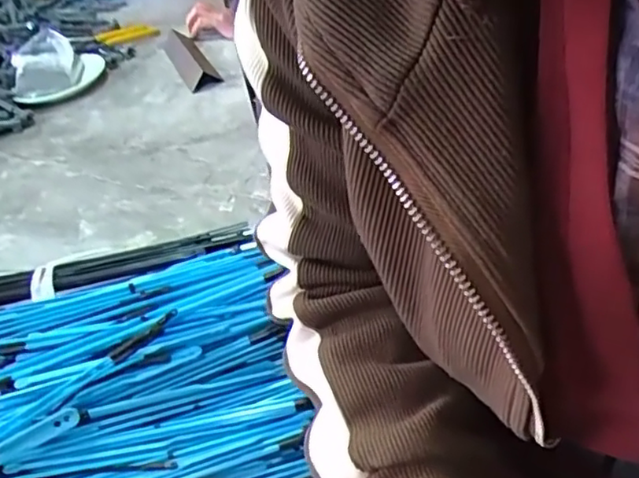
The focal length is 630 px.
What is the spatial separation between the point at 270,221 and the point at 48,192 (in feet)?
1.724

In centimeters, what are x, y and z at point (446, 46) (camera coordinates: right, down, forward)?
(3.7, -5.6, 18.3)

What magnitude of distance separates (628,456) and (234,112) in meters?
0.718

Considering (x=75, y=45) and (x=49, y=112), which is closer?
(x=49, y=112)

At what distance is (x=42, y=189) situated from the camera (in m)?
0.780

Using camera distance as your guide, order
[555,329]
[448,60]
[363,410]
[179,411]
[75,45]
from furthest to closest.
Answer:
[75,45] > [179,411] > [363,410] > [555,329] > [448,60]

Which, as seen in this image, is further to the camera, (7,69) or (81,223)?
(7,69)

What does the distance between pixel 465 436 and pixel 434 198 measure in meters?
0.135

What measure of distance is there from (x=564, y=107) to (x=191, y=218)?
0.529 meters

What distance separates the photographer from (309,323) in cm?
32.1

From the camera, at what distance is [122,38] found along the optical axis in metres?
1.147

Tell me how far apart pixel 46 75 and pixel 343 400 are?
2.754ft

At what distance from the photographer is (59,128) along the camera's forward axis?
905 mm

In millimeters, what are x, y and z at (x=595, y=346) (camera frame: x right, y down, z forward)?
(87, 34, 200)

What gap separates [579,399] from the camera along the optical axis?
218mm

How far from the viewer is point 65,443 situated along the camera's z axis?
372 millimetres

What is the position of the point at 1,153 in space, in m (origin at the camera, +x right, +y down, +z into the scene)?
(-0.443, -0.119, 0.881)

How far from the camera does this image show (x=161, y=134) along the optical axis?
0.848 meters

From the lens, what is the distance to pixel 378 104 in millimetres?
191

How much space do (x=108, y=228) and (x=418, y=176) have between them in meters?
0.537

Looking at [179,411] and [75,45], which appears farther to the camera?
[75,45]

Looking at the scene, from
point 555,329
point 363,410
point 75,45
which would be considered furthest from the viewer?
point 75,45

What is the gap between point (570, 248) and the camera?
18.9 centimetres
